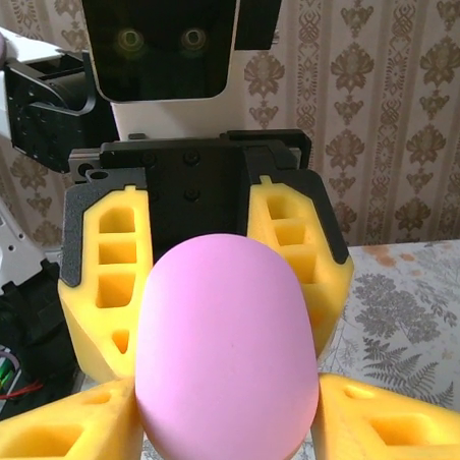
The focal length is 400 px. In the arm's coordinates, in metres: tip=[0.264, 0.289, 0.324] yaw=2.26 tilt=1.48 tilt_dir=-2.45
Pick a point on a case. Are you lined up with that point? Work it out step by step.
Case: at (225, 356)
Going straight down, the gripper lands at: (227, 395)
Gap right in the picture: about 0.000 m
Gap up in the picture: about -0.005 m, ignoring height (the point only appears above the landing spot because of the viewpoint)
Picture right, in the arm's axes = (cos(yaw), sin(yaw)) = (cos(2.26), sin(2.26)) = (-0.636, 0.772)
Picture up, in the arm's axes = (-sin(yaw), cos(yaw)) = (-0.772, -0.636)
Move = gap right * picture right + gap up * picture up = 0.000 * (-0.636, 0.772) + (-0.005) * (-0.772, -0.636) = (0.004, 0.003) m
Goal = tip + move = (0.264, 0.289) + (0.004, 0.003) = (0.268, 0.292) m
Length of the move = sqrt(0.004^2 + 0.003^2) = 0.005 m
Lined up (within 0.02 m)? 0.005 < 0.02, so yes
